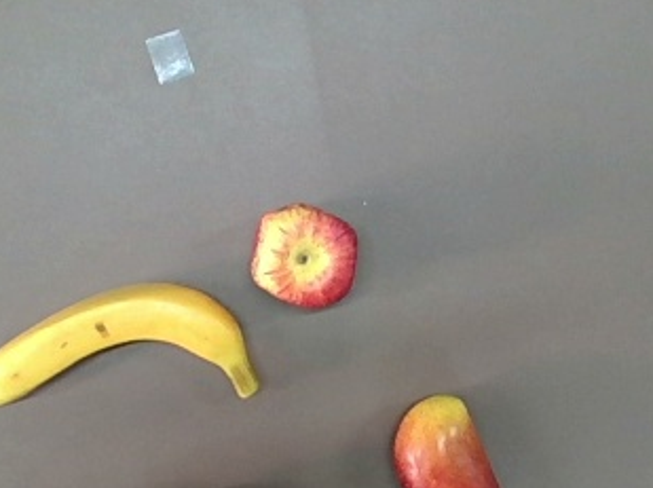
Query: Would the claim 'the banana sits to the left of the apple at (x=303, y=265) from the camera's view' be a mistake?
Result: no
Query: If a box is put right beside the apple on its right-hand side in the picture, is it horizontally closer to the banana than the apple is?
Result: no
